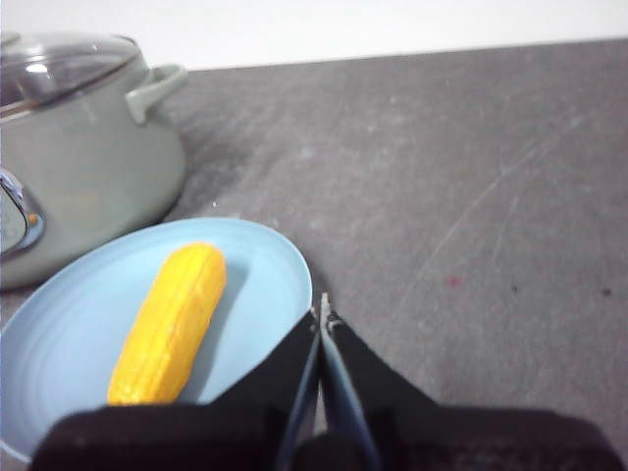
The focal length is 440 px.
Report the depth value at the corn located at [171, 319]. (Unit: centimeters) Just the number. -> 25.3
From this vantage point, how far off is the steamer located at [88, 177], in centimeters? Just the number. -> 32.2
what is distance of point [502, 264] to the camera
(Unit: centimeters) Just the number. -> 30.4
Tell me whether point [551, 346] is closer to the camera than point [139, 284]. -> Yes.
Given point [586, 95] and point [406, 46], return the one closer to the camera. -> point [586, 95]
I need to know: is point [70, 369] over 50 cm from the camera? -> No.
